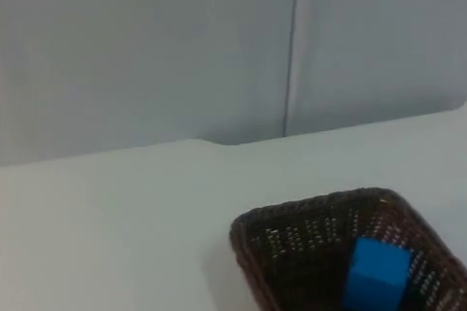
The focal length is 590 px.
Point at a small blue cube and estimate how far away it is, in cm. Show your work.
Pixel: (376, 285)
Endpoints: (350, 271), (405, 287)
Size in pixels = sqrt((405 - 350)^2 + (287 - 271)^2) = 57 px
Physical size ≈ 4.8 cm
Depth = focal length * physical size / size in pixels = 590 * 4.8 / 57 = 49.7 cm
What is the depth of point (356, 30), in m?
0.744
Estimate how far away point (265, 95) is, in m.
0.774
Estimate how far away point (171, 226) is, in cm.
66.5
